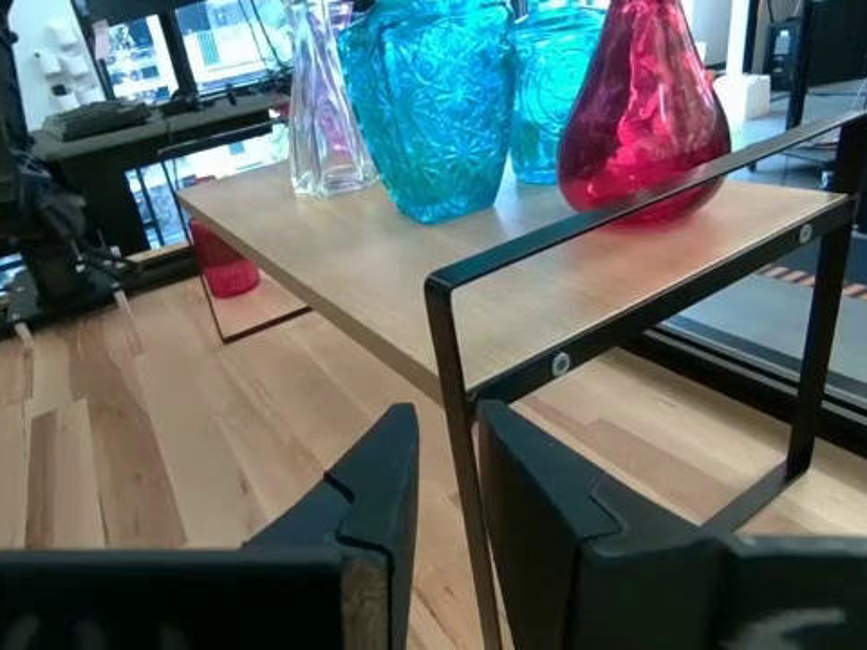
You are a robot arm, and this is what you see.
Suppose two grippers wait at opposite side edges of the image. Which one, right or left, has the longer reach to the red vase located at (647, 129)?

Left

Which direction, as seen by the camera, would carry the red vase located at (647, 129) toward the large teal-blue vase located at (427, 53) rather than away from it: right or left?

Left

